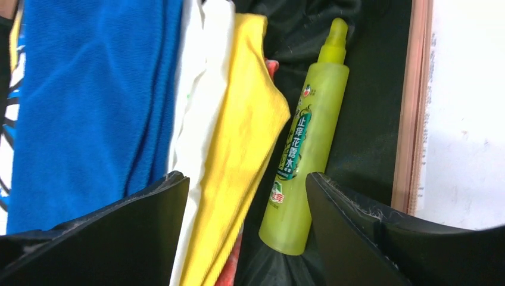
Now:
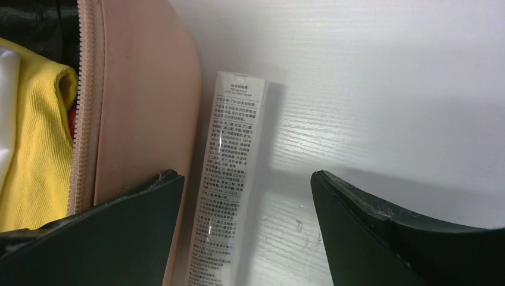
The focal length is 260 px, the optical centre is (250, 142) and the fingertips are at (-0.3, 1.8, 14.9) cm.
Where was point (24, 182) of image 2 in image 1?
[235, 113]
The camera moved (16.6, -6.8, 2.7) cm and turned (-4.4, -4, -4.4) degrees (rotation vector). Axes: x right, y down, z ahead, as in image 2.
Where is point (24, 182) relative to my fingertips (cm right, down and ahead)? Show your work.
In image 1: (235, 113)
Lens distortion: small
Corrected for the turn = (235, 113) rotated by (4.4, 4, 4.4) degrees = (256, 92)
Shift in x = 256 - 24 = 232 px
Pixels from centre = 256 - 250 = 6 px
Depth = (focal length * move right - pixels from centre * move ahead) / shift = (260 * 16.6 - 6 * 2.7) / 232 = (4316 - 16.2) / 232 = 4299.8 / 232 = 18.5 cm
Right of the camera ~ -16.4 cm
Down from the camera ~ 2.9 cm
Offset = (right, down, depth) - fingertips = (-16.4, 2.9, 18.5) - (-0.3, 1.8, 14.9) = (-16.1, 1.1, 3.6) cm
If I closed now, would that point be between the fingertips? no
